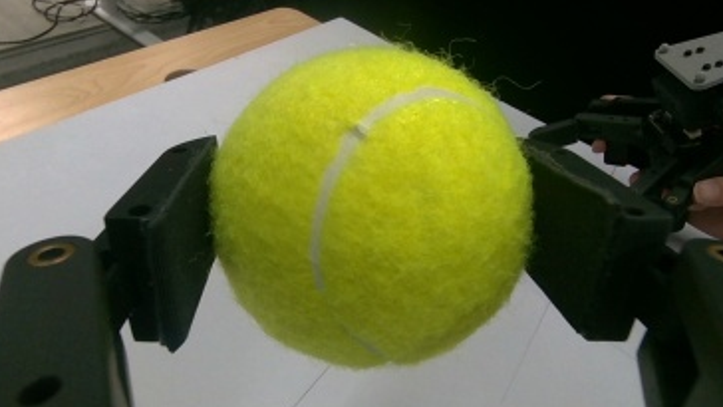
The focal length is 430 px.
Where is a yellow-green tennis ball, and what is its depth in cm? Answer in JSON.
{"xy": [372, 183], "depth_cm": 7.5}
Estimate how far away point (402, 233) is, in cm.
7.6
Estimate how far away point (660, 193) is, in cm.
30.3
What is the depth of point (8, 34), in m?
1.66
